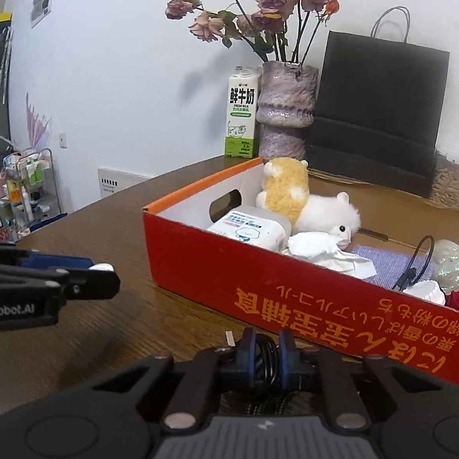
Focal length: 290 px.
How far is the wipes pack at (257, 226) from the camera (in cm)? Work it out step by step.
Actual size ~ 6.4 cm
Opposite edges: (222, 216), (287, 236)
Apparent size = sqrt((287 - 222)**2 + (236 - 216)**2) = 68 px
Distance = focal length * actual size / apparent size = 290 * 6.4 / 68 = 27.3 cm
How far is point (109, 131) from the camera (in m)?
0.976
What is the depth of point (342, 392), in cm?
6.9
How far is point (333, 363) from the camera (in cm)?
8.9
